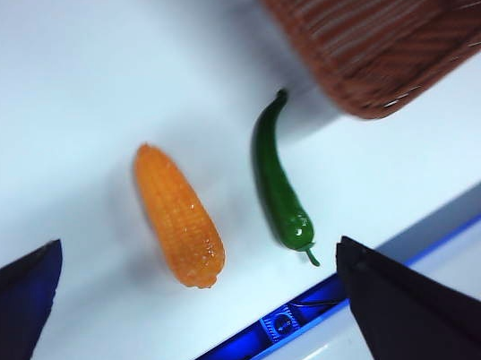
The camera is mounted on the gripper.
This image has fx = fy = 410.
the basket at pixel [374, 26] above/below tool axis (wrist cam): 63 millimeters up
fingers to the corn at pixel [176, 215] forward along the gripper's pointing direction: 175 millimeters
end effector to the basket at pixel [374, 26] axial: 309 millimeters
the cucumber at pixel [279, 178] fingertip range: 240 millimeters
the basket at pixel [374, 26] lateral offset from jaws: 170 millimeters right
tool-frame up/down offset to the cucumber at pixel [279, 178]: 62 millimeters down
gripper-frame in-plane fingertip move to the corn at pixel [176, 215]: 19 millimeters left, then 76 millimeters down
